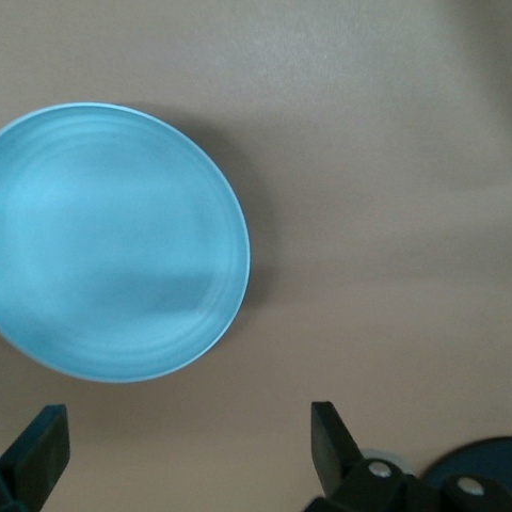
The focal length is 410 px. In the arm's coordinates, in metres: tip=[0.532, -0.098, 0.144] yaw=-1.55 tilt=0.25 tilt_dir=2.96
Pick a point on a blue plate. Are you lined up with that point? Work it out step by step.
Blue plate: pixel (100, 235)
Going straight down, the gripper lands at: (210, 269)
Error right in the image ≈ -0.078 m
Error up in the image ≈ 0.026 m
Image right, in the arm's axes = (cos(yaw), sin(yaw)) = (cos(-1.55), sin(-1.55)) = (0.021, -1.000)
Image up, in the arm's axes = (-sin(yaw), cos(yaw)) = (1.000, 0.021)
Move = error right × image right + error up × image up = -0.078 × (0.021, -1.000) + 0.026 × (1.000, 0.021) = (0.024, 0.079) m
Target = tip + move = (0.532, -0.098) + (0.024, 0.079) = (0.556, -0.019) m
Distance to move = √(0.024² + 0.079²) = 0.083 m
Lined up (within 0.02 m)? 0.083 ≥ 0.02, so no
